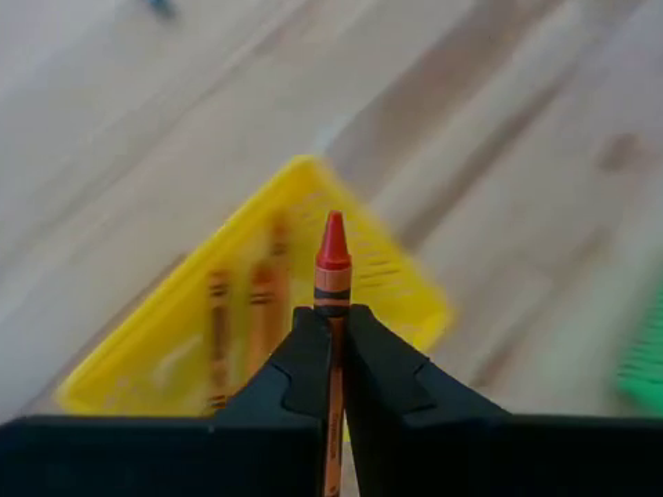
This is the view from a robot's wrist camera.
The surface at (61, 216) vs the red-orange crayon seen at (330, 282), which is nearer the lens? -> The red-orange crayon seen at (330, 282) is closer to the camera.
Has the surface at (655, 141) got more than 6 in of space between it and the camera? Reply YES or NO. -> YES.
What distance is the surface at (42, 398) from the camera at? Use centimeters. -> Approximately 22.0 cm.
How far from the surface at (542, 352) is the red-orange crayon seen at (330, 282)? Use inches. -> Somewhere around 11.0 in.
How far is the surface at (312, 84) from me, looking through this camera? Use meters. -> Maybe 0.273 m.
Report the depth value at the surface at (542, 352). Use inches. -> About 12.7 in.
